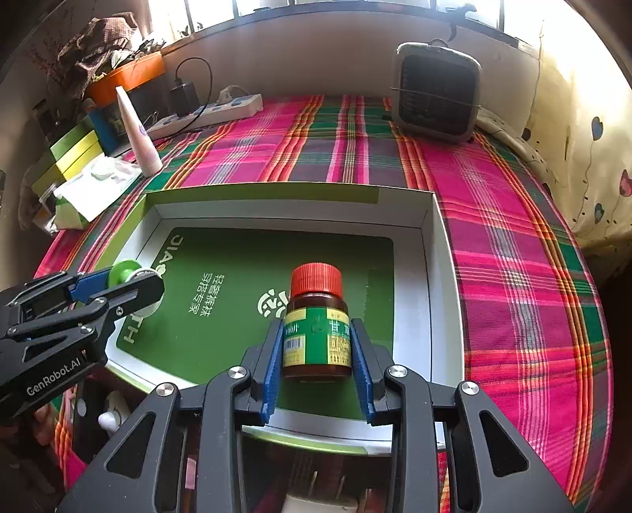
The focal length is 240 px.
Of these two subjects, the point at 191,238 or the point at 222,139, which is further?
the point at 222,139

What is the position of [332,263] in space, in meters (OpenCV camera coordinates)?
(0.012, -0.001, 0.157)

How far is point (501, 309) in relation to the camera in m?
0.13

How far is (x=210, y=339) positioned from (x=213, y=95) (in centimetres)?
60.3

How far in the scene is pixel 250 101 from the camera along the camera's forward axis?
34.5cm

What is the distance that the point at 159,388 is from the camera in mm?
62

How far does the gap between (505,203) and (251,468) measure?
30.2 centimetres

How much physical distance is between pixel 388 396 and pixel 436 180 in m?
0.21

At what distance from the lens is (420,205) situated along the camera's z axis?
0.15m

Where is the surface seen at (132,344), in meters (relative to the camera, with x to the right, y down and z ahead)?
(-0.128, 0.056, 0.129)

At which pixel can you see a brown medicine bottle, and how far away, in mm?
[317, 339], 95 mm

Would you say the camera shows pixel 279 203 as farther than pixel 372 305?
Yes

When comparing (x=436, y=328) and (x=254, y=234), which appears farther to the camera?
(x=254, y=234)

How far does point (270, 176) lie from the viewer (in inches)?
8.91

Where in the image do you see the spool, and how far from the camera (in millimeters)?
[123, 270], 127 millimeters

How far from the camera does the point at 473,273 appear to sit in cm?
14.5

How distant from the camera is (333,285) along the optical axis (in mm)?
117

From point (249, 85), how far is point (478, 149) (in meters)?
0.49

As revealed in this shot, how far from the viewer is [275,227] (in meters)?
0.18
